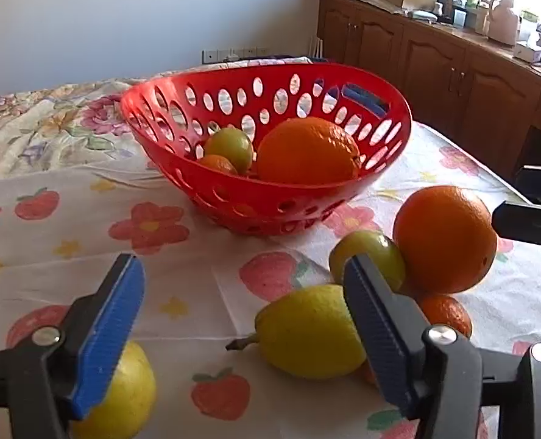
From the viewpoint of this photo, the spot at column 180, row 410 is 19.6 cm away.
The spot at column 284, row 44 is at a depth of 218.1 cm.
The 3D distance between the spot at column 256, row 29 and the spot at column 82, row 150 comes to 157.1 cm.
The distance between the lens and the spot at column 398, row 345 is 7.7 cm.
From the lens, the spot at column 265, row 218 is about 26.7 cm away.
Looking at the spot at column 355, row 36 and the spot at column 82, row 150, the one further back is the spot at column 355, row 36.
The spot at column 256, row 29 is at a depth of 204.6 cm.
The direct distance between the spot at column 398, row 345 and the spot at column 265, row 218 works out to 19.5 cm.
